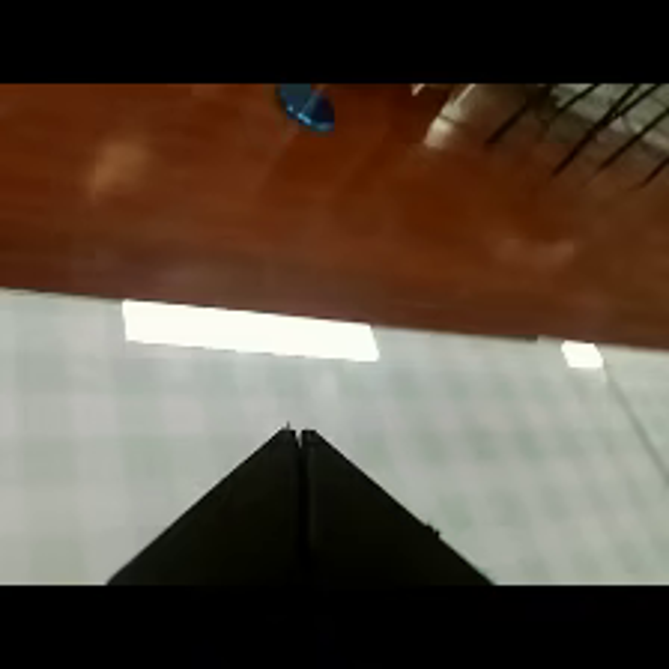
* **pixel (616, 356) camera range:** 1024 mm
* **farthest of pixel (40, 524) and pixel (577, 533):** Pixel (577, 533)
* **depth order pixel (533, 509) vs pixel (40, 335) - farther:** Pixel (533, 509)
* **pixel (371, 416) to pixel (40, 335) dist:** 319 mm
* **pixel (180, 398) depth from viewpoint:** 607 mm
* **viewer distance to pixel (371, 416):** 710 mm
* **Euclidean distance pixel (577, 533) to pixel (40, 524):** 551 mm
